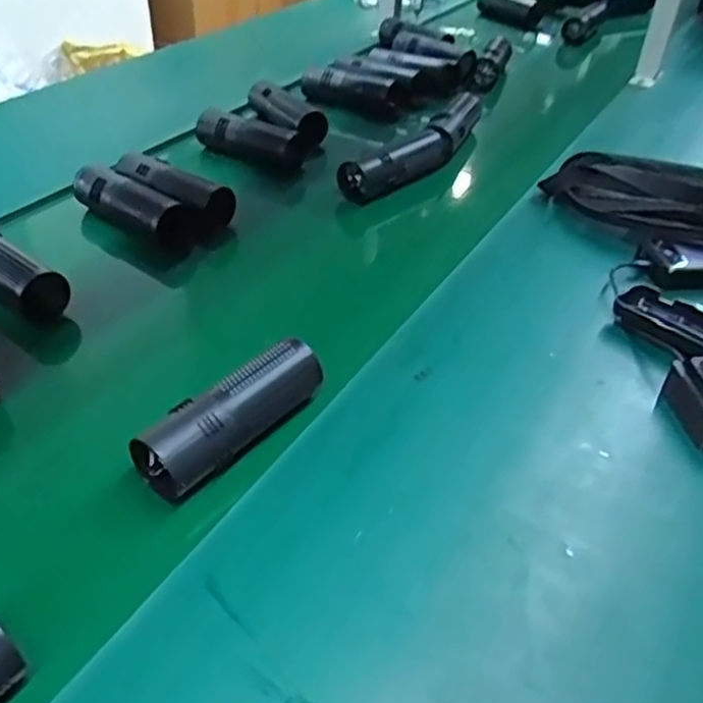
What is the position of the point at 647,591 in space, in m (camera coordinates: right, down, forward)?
(0.190, 0.155, 0.454)

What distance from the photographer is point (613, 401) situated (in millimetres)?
605

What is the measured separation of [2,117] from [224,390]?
174.9 cm

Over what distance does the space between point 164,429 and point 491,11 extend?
170.5cm

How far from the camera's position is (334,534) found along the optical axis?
0.495m

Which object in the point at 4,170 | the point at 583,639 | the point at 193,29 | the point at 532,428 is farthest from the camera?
the point at 193,29

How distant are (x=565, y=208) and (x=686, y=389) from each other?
1.240 feet

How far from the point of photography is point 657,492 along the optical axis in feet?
1.733

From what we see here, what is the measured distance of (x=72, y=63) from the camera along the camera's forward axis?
2.015 metres

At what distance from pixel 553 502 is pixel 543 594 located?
0.088 meters

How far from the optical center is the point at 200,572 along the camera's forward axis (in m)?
0.457

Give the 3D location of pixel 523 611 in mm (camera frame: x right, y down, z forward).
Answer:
(108, 165, 443)

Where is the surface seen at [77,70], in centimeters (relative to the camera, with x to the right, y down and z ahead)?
(-82.7, -84.8, 202.4)

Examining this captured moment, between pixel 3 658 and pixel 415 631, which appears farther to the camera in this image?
pixel 415 631

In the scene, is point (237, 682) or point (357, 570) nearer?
point (237, 682)

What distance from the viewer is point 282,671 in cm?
41.0

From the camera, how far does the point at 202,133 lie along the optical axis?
41.25 inches

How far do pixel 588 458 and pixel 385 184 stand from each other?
20.70 inches

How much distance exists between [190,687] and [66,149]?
75.26 inches

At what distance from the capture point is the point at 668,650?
16.48 inches

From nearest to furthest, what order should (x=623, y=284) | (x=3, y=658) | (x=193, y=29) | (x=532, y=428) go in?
(x=3, y=658) → (x=532, y=428) → (x=623, y=284) → (x=193, y=29)

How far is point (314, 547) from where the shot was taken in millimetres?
484

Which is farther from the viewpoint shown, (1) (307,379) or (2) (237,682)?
(1) (307,379)
